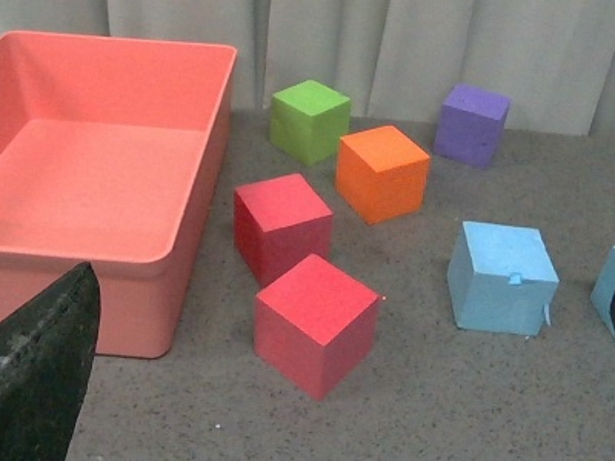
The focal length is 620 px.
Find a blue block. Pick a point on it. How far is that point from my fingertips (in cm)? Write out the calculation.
Where the fingertips would meet: at (356, 286), depth: about 10.2 cm
Blue block: at (501, 272), depth: about 43.1 cm
Forward = object depth - fingertip depth = 43.1 - 10.2 = 32.9 cm
Right of the fingertips: about 13.6 cm
Down from the fingertips: about 5.0 cm
Straight-line distance = sqrt(forward^2 + right^2 + down^2) = sqrt(32.9^2 + 13.6^2 + 5.0^2) = 35.9 cm
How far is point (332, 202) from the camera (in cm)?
58.6
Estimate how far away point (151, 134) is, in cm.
66.6
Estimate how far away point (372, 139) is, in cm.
57.1
